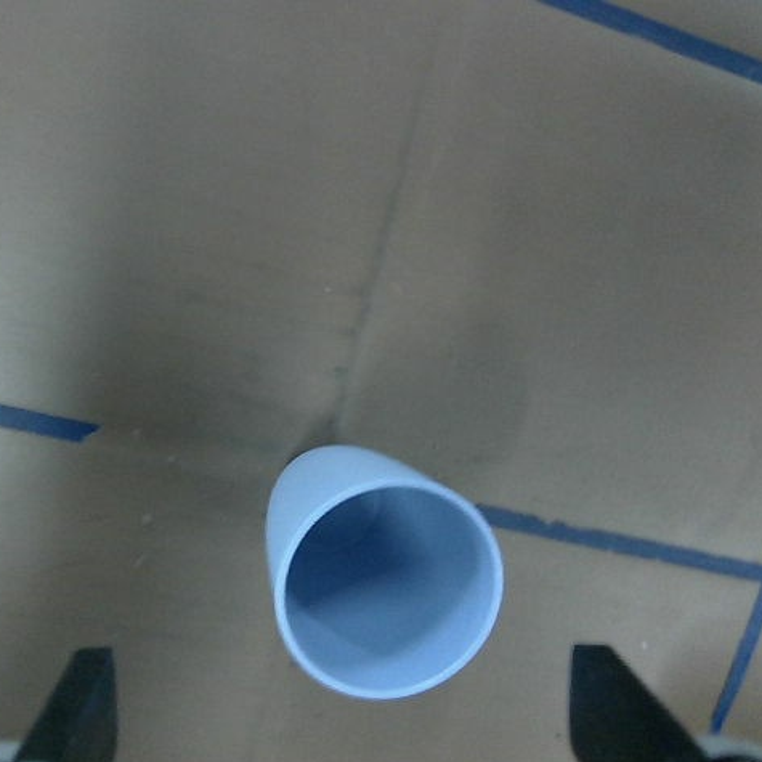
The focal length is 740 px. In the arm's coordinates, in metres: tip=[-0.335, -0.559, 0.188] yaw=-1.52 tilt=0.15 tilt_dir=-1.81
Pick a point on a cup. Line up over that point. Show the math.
Cup: at (385, 562)
Where the gripper would land: (291, 528)
Offset right in the image ≈ 0.052 m
Offset up in the image ≈ -0.044 m
Image right, in the arm's axes = (cos(yaw), sin(yaw)) = (cos(-1.52), sin(-1.52)) = (0.051, -0.999)
Image up, in the arm's axes = (-sin(yaw), cos(yaw)) = (0.999, 0.051)
Move = offset right × image right + offset up × image up = 0.052 × (0.051, -0.999) + (-0.044) × (0.999, 0.051) = (-0.041, -0.054) m
Goal = tip + move = (-0.335, -0.559) + (-0.041, -0.054) = (-0.376, -0.613) m
Length of the move = √((-0.041)² + (-0.054)²) = 0.068 m
Lined up to begin with (within 0.02 m)? 0.068 ≥ 0.02, so no
